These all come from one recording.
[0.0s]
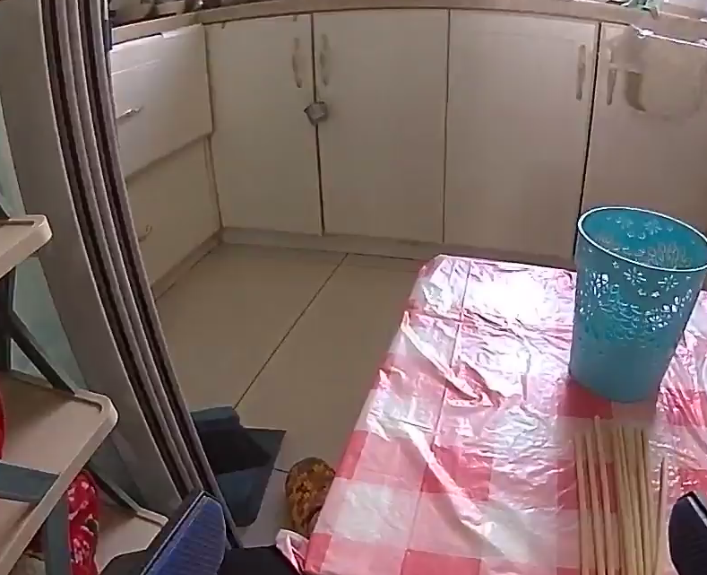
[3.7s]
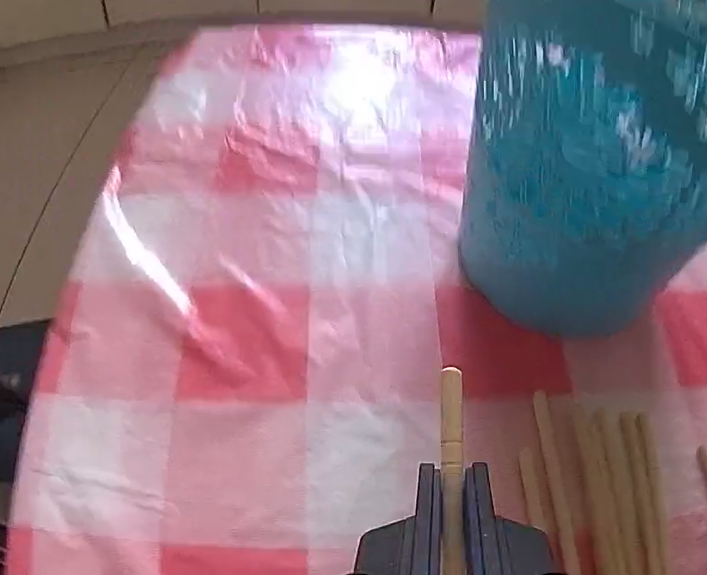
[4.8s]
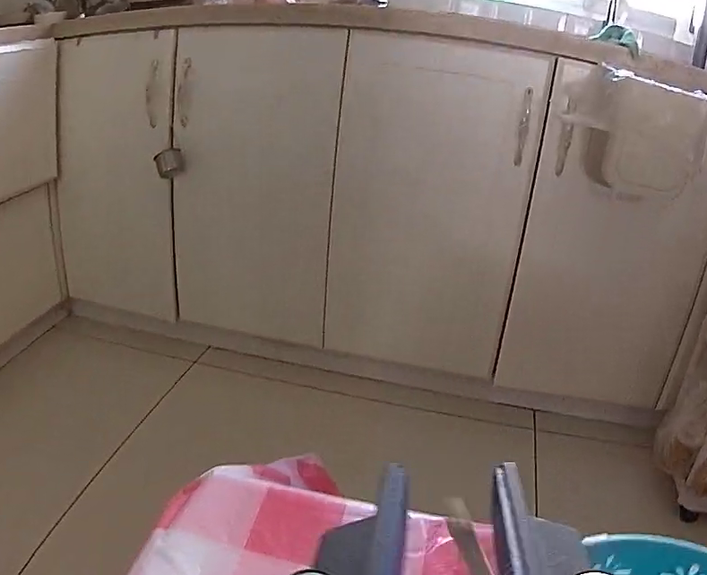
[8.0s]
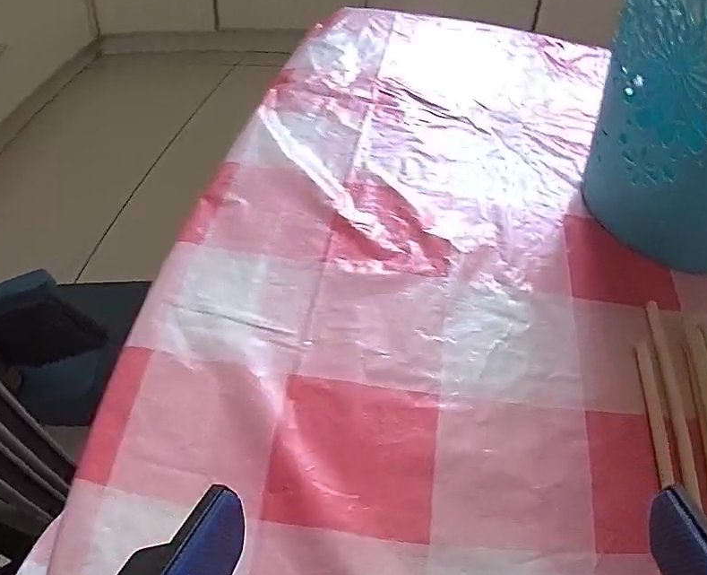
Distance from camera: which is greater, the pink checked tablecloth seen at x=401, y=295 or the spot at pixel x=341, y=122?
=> The spot at pixel x=341, y=122
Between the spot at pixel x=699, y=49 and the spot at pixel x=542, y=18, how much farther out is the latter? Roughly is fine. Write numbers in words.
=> Eighty-nine centimetres
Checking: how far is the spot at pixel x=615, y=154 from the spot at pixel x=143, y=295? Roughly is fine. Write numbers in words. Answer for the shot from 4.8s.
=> One hundred eight centimetres
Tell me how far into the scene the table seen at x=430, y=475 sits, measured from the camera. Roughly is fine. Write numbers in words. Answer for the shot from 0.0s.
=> Forty-three centimetres
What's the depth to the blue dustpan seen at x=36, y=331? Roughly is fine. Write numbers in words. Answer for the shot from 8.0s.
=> Fifty-three centimetres
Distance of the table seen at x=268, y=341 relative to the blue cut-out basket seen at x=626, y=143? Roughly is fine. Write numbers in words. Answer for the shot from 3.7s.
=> Sixteen centimetres
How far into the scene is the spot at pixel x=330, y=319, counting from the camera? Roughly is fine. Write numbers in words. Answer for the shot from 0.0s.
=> One hundred forty-four centimetres
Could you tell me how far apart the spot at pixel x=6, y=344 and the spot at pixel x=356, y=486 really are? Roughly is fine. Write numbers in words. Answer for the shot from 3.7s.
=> Seventy-four centimetres
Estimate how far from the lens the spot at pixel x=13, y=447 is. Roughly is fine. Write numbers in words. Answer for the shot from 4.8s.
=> Ninety-five centimetres
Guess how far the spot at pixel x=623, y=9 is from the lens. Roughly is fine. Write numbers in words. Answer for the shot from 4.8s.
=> One hundred twenty-six centimetres
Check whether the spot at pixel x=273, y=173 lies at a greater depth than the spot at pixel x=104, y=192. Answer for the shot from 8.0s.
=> No
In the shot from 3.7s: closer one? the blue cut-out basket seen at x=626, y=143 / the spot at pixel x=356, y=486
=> The blue cut-out basket seen at x=626, y=143
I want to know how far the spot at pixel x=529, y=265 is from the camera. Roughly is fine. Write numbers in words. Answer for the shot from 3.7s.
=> Twenty-one centimetres
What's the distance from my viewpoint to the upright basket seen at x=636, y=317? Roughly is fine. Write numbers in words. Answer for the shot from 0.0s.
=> Forty-three centimetres
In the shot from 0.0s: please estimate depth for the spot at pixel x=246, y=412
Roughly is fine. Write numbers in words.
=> One hundred sixteen centimetres
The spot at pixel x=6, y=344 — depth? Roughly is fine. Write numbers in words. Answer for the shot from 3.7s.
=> Seventy-one centimetres
